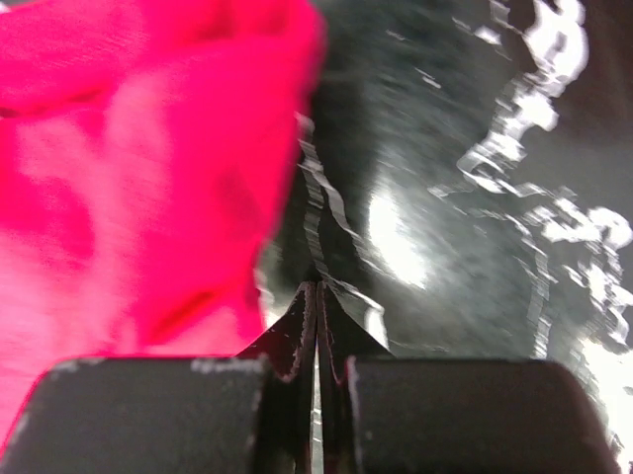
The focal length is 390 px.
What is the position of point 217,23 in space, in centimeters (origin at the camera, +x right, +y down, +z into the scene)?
(-3.1, -6.6, 11.7)

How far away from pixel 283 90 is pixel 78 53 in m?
0.067

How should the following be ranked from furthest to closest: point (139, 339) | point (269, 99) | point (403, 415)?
1. point (139, 339)
2. point (269, 99)
3. point (403, 415)

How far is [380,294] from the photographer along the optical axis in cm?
15.3

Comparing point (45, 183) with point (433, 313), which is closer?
point (45, 183)

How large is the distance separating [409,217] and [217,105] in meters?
0.077

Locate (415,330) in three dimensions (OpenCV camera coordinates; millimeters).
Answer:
(39, 37, 158)

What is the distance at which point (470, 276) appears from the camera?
151 millimetres

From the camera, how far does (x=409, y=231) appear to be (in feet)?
0.475

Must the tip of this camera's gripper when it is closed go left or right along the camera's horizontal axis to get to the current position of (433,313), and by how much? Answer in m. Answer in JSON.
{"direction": "right", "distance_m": 0.047}

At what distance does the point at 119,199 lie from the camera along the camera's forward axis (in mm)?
124

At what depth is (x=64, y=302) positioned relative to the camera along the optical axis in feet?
0.456

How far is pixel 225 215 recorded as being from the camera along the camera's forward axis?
0.126 meters

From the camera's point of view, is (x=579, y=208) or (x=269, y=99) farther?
(x=579, y=208)

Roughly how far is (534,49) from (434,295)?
0.303 feet

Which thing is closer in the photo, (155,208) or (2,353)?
(155,208)

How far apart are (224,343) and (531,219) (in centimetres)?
12.5

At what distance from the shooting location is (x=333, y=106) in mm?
130

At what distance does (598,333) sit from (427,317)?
0.241ft

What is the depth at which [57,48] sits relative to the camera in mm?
121

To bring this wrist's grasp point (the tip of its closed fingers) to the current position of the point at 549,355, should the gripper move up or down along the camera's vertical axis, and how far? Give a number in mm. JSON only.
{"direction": "down", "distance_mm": 29}

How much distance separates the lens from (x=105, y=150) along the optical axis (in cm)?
12.1

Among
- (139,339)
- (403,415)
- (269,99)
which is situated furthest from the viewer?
(139,339)

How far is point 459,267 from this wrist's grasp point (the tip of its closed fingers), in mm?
56

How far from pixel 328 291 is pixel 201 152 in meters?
0.061

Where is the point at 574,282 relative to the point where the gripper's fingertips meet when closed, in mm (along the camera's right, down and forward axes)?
(103, -3, 3)

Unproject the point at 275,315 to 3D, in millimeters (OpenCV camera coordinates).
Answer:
(-18, 30, 155)
